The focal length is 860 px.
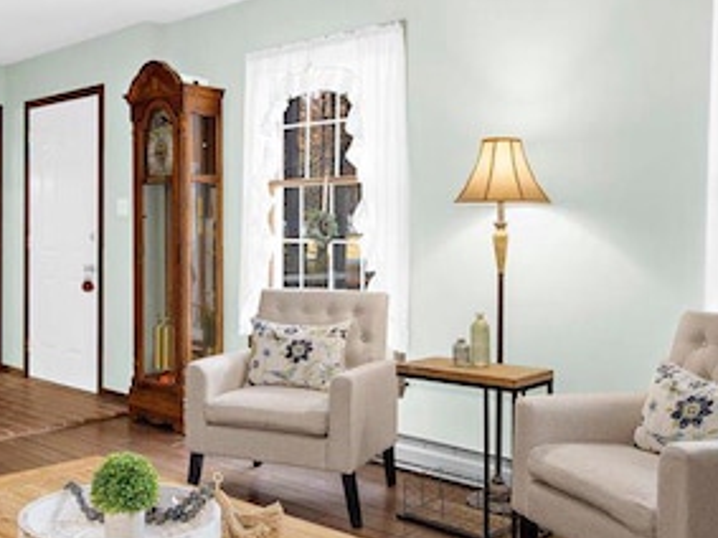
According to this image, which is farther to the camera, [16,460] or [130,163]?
[130,163]

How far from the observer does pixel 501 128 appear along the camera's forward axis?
13.2 feet

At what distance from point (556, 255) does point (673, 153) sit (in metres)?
0.64

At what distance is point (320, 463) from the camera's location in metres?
3.49

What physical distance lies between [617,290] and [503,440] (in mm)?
845

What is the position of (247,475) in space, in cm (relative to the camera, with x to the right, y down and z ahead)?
(-54, 98, 412)

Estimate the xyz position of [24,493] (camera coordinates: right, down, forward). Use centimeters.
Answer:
(-90, 60, 225)

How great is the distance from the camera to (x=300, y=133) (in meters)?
4.86

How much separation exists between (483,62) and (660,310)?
1.35 meters

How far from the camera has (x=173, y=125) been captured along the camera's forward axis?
4.90 meters

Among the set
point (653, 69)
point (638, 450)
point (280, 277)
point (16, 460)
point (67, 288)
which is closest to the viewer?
point (638, 450)

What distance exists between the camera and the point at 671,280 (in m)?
3.57

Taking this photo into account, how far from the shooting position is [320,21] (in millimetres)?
4655

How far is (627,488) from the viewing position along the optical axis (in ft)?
8.69

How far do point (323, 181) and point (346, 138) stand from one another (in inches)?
10.5

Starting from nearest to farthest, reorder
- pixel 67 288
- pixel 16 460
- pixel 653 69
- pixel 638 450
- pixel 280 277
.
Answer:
pixel 638 450 < pixel 653 69 < pixel 16 460 < pixel 280 277 < pixel 67 288

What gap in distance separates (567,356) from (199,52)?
9.63 feet

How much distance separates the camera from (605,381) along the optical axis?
374cm

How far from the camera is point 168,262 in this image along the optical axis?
5.02 metres

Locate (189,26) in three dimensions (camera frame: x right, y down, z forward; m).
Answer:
(-1.09, -1.56, 5.36)

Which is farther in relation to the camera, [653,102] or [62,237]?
[62,237]

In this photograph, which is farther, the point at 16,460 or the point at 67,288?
the point at 67,288

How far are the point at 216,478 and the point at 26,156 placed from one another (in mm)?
5192
